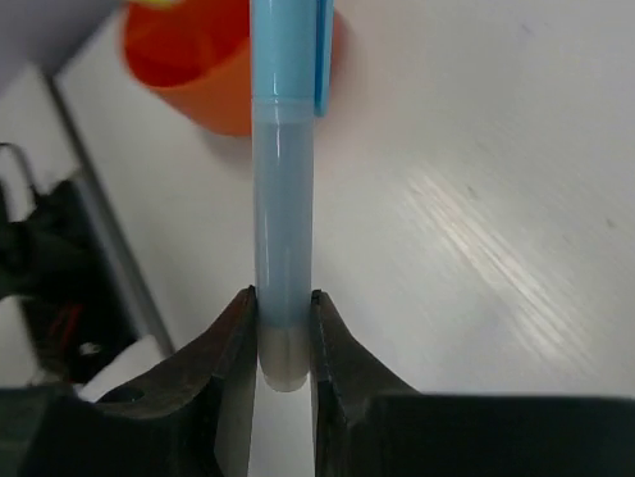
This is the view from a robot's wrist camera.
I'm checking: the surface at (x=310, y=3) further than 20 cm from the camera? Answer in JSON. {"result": false}
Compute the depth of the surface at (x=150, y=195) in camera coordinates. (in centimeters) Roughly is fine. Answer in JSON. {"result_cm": 45}
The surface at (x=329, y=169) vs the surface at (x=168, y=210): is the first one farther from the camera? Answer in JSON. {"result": false}
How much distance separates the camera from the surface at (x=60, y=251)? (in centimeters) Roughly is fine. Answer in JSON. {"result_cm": 41}
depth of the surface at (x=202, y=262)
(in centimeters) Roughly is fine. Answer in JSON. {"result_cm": 40}
